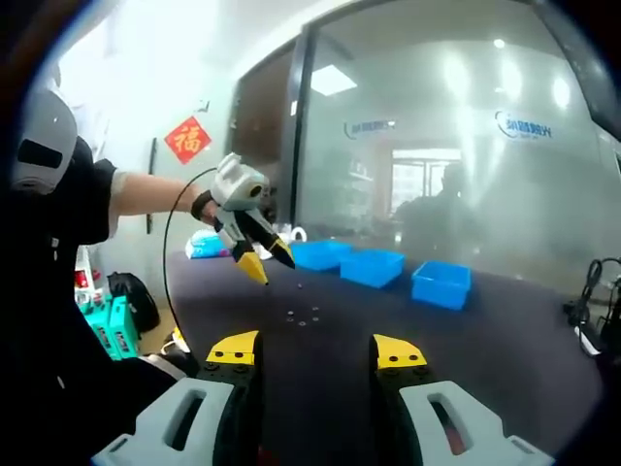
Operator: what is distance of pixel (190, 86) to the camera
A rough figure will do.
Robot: 1178 mm
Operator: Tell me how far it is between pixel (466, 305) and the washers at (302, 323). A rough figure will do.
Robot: 321 mm
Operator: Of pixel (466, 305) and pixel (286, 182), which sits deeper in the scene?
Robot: Pixel (286, 182)
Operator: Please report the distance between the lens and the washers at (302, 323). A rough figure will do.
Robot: 282 mm
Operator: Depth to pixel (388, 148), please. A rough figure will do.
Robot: 714 mm
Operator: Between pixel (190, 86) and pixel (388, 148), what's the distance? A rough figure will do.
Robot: 1816 mm
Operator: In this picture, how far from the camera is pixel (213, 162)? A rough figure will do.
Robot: 1550 mm
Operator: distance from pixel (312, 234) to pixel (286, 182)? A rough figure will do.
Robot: 307 mm
